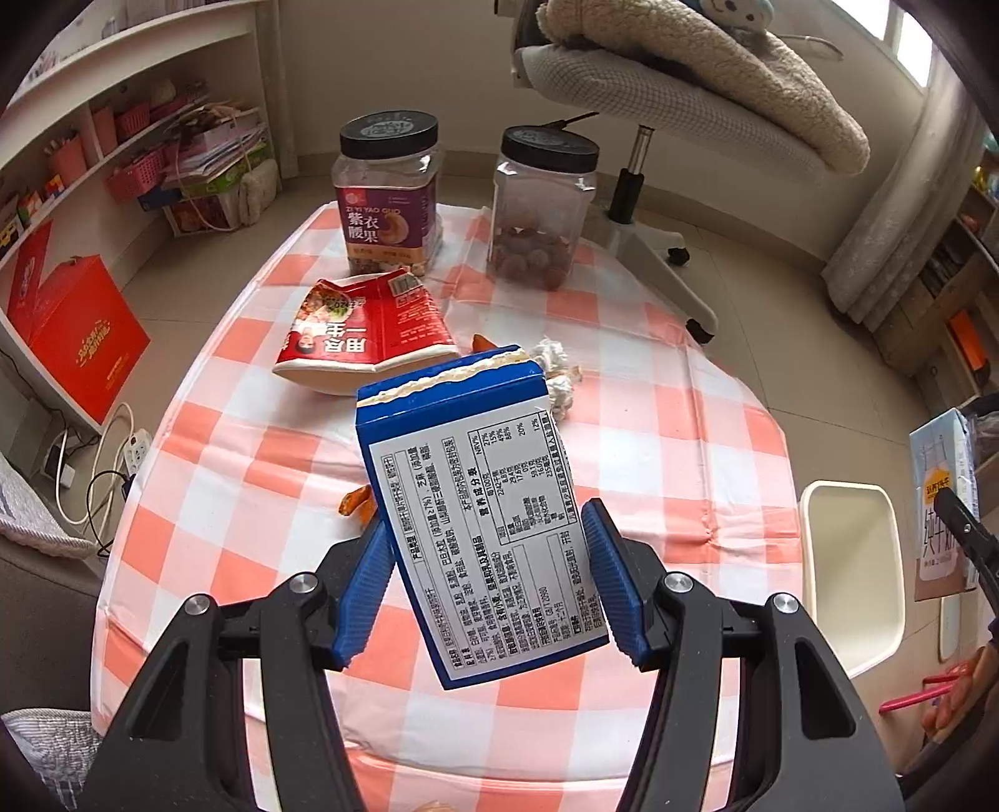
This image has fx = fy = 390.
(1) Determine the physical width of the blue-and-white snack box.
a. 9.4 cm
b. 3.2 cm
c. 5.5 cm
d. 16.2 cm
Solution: c.
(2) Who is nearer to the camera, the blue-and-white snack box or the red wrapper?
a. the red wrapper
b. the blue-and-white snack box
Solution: b.
